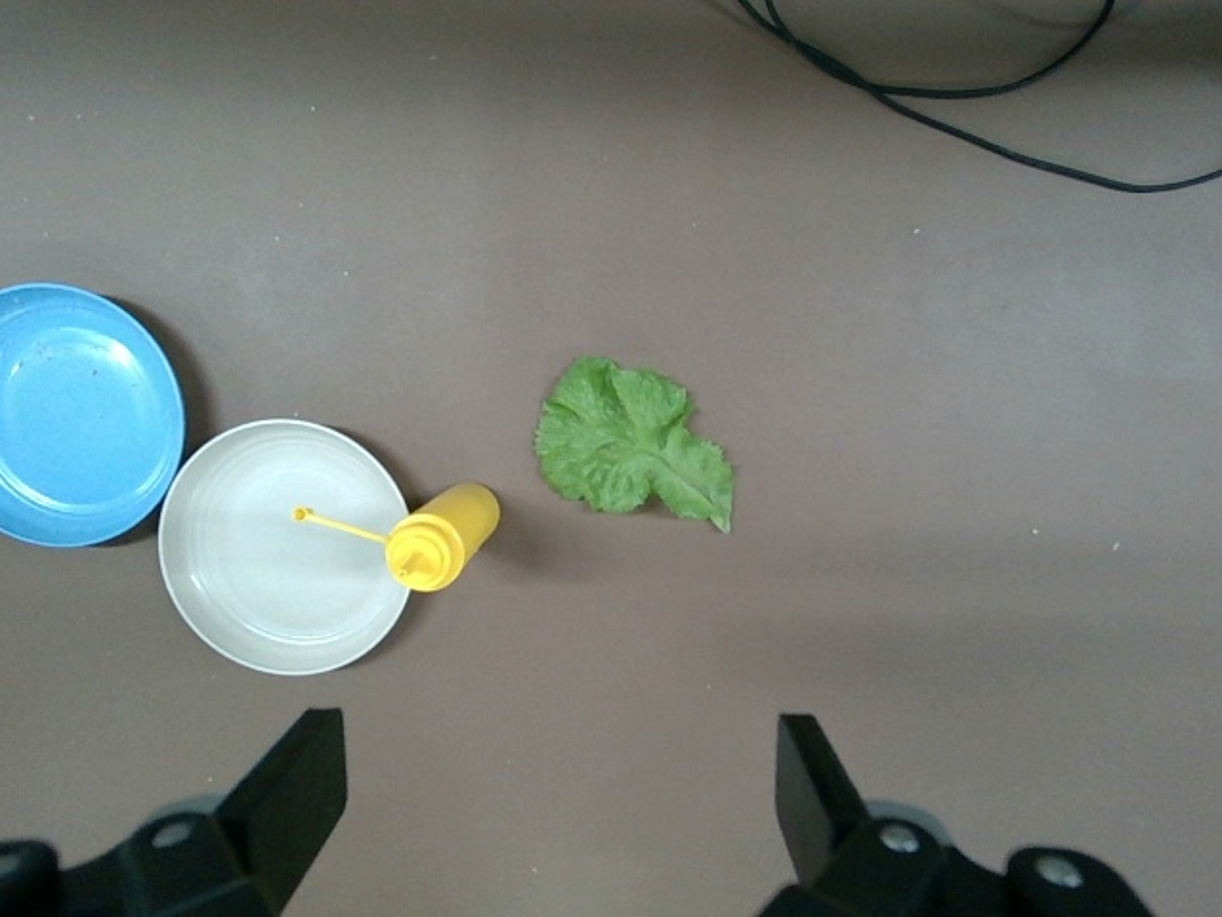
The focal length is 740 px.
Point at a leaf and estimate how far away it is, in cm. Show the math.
Location: (617, 444)
Edges: (538, 425), (722, 453)
Size in the image = √((722 − 538)² + (453 − 425)²) = 186 px
Actual size ≈ 14.1 cm
Depth = focal length × actual size ÷ size in the image = 740 × 14.1 ÷ 186 = 56.1 cm
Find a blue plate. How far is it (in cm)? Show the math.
Location: (90, 400)
Edges: (92, 295), (92, 543)
Size in the image = 543 − 295 = 248 px
Actual size ≈ 18.7 cm
Depth = focal length × actual size ÷ size in the image = 740 × 18.7 ÷ 248 = 55.8 cm
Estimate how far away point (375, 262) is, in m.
0.56
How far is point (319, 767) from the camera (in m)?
0.14
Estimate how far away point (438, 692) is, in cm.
59.5
